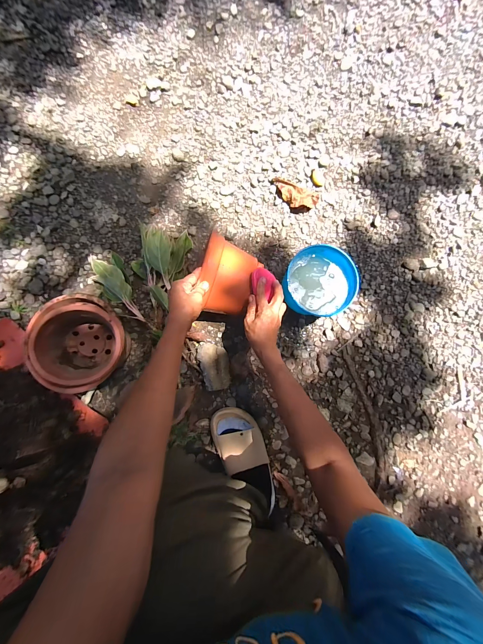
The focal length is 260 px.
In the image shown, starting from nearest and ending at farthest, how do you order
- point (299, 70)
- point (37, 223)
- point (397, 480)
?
1. point (397, 480)
2. point (37, 223)
3. point (299, 70)

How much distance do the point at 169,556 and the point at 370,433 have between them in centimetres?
56.0

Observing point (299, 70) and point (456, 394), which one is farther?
point (299, 70)

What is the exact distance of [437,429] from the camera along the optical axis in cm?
66.2

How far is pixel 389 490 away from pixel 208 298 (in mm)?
641

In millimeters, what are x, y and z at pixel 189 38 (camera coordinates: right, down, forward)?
(-159, -873, 803)

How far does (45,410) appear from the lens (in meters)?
0.615

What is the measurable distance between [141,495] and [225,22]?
1.228 meters

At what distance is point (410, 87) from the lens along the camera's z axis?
30.97 inches

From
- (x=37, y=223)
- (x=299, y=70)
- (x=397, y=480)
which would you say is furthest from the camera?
(x=299, y=70)

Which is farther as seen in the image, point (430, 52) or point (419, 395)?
point (430, 52)

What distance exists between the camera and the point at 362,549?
0.819 feet

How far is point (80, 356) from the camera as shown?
59.3 cm

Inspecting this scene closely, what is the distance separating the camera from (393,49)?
80.4cm

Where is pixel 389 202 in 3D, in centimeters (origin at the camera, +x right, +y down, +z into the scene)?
(42.0, -34.0, 74.3)

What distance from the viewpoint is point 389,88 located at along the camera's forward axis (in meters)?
0.788

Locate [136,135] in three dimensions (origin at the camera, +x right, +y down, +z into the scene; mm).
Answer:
(-305, -542, 758)

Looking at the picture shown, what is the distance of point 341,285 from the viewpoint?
63.0 centimetres

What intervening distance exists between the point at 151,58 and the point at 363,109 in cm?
66.1

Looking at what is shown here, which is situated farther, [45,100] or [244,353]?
[45,100]

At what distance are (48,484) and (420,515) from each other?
88.3cm

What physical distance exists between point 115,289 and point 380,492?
81.8cm

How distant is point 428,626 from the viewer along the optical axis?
6.74 inches
